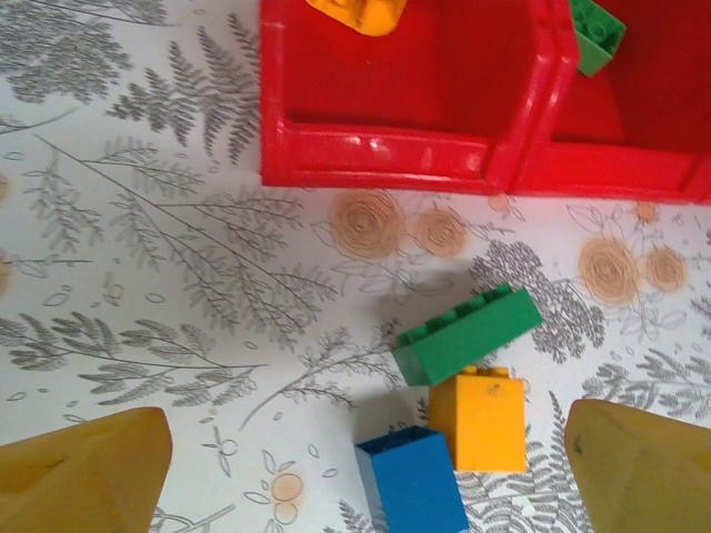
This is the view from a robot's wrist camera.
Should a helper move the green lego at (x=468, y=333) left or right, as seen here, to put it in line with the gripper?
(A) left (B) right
A
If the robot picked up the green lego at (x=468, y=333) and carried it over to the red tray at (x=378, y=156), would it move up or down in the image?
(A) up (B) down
A
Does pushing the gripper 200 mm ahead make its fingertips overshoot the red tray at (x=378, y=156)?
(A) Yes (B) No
A
